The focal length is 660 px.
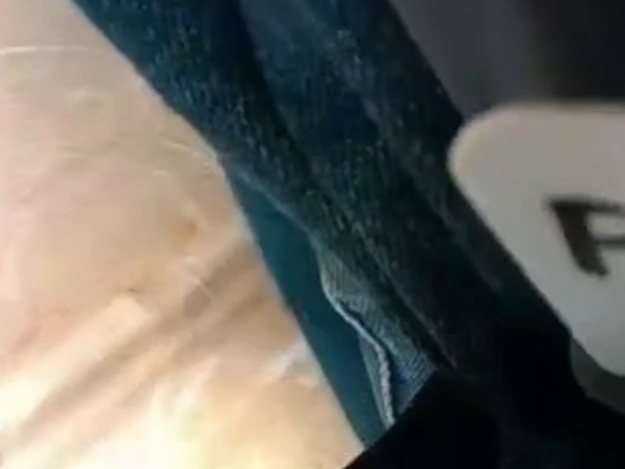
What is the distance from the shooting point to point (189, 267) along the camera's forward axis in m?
0.122

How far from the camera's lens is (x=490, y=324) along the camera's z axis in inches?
2.82

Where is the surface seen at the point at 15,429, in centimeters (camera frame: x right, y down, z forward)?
(-4.4, 2.9, 10.7)

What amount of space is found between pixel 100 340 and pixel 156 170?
30 millimetres

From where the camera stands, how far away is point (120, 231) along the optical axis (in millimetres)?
115

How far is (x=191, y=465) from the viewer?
0.122 m

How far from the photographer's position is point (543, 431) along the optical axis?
0.068 meters

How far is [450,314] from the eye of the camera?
0.072 metres

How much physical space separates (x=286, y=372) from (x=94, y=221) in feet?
0.152

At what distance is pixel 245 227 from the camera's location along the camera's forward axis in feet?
0.419

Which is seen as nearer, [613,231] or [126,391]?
[613,231]

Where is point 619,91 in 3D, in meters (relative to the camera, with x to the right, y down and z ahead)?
(0.019, -0.009, 0.039)

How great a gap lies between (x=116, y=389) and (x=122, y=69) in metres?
0.053

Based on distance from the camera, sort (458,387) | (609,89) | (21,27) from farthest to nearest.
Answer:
(21,27) → (458,387) → (609,89)

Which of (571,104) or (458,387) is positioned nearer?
(571,104)

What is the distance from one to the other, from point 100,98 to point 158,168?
0.047 feet

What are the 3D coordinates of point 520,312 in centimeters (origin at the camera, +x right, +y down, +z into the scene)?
(2.3, 0.8, 6.8)

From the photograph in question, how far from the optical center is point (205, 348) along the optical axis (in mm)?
124

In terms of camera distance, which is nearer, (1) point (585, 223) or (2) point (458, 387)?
(1) point (585, 223)

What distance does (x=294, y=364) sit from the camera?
0.440 ft

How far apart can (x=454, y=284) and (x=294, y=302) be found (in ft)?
0.198

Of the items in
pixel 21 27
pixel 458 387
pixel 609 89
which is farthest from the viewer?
pixel 21 27
